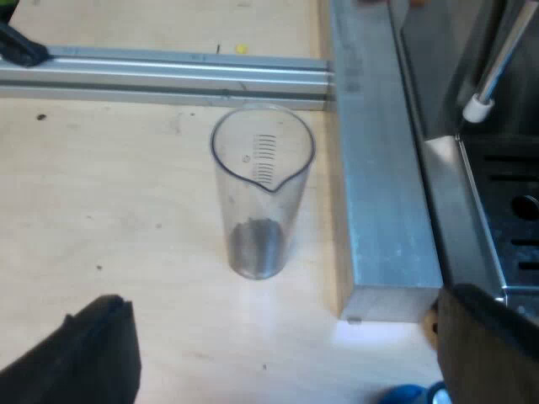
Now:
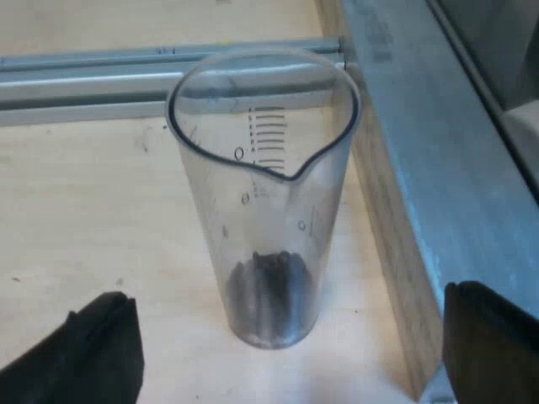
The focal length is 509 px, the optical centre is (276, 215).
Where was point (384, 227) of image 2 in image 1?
[336, 209]
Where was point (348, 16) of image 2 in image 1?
[334, 49]
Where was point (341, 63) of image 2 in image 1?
[325, 83]
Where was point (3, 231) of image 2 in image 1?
[79, 182]
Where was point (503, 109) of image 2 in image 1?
[424, 138]
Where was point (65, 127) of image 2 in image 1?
[119, 106]
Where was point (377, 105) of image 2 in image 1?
[342, 126]
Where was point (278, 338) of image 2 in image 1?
[259, 273]
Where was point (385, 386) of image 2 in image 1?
[321, 308]
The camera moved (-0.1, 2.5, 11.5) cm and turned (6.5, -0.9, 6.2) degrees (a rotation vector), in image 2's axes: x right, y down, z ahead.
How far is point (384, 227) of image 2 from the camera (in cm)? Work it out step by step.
Match in image 1: (336, 209)
Lens distortion: small
Without the rotation = (336, 209) rotated by (-6.5, 0.9, -6.2) degrees = (347, 260)
Parallax in x = 347 - 384 = -37 px
Pixels from centre = 347 - 276 = 71 px
Depth = (focal length * move right - pixels from centre * move ahead) / parallax = (509 * (-0.1) - 71 * 11.5) / (-37) = (-50.9 - 816.5) / (-37) = -867.4 / (-37) = 23.4 cm
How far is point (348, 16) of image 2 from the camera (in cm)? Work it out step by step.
Match in image 1: (334, 49)
Lens distortion: small
Without the rotation = (334, 49) rotated by (-6.5, 0.9, -6.2) degrees = (326, 105)
Parallax in y = 105 - 16 = 89 px
Pixels from centre = 105 - 215 = -110 px
Depth = (focal length * move down - pixels from centre * move ahead) / parallax = (509 * 2.5 - (-110) * 11.5) / 89 = (1272.5 - (-1265)) / 89 = 2537.5 / 89 = 28.5 cm
